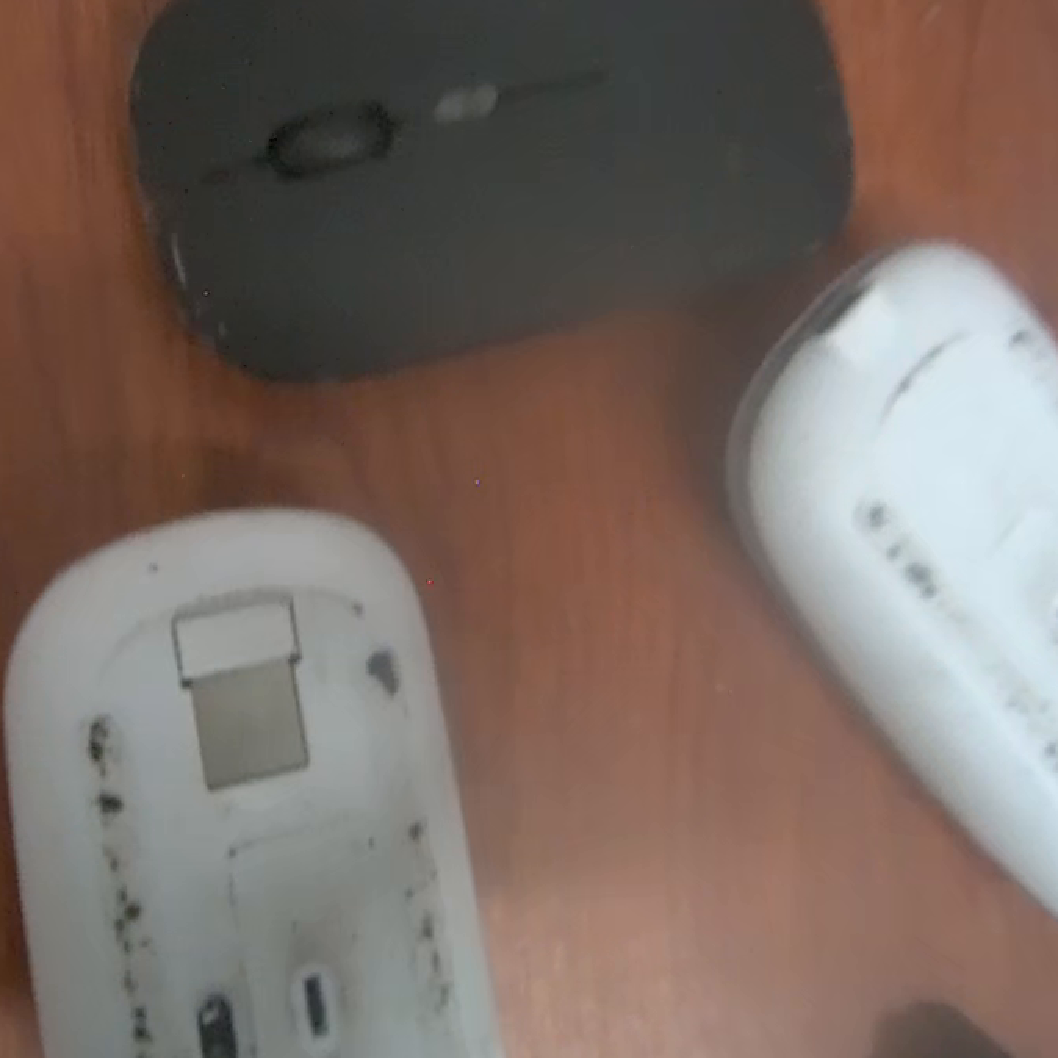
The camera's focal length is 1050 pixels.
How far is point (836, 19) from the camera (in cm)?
18.2
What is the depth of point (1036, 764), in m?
0.151
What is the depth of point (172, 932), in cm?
11.5
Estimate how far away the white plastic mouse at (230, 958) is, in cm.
11.7
